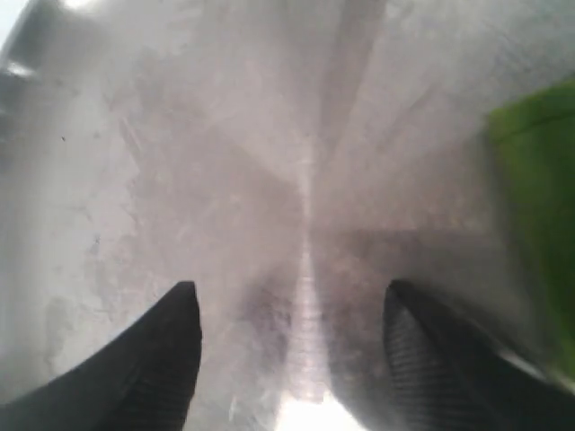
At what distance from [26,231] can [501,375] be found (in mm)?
158

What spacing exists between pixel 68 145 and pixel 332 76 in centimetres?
9.9

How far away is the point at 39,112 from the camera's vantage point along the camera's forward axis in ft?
0.55

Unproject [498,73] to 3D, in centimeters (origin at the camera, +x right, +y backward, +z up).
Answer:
(5.4, -11.5, 3.1)

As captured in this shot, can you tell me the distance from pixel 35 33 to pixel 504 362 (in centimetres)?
19.0

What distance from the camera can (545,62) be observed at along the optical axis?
4.38 inches

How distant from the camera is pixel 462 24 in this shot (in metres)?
0.12

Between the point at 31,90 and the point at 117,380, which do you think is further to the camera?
the point at 31,90

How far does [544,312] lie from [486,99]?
5.3cm

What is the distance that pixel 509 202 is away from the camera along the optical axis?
0.358 ft

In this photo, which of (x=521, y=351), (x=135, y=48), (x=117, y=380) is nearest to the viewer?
(x=117, y=380)

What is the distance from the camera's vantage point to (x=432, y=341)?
0.295 feet

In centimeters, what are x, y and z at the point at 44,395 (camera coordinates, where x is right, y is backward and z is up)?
(-3.7, -6.8, -3.0)

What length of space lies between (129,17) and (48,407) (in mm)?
136

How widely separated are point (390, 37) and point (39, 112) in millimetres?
129

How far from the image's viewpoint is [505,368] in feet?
0.25

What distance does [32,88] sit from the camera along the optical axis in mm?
170

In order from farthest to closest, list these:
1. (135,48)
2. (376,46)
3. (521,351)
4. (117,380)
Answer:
(135,48) → (376,46) → (521,351) → (117,380)

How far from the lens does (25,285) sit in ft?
0.52

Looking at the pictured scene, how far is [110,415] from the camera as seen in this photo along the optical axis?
0.07 metres

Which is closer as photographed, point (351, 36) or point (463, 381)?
point (463, 381)

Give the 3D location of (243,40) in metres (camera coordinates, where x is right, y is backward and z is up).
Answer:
(-0.014, -0.143, 0.050)

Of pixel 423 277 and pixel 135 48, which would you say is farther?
pixel 135 48
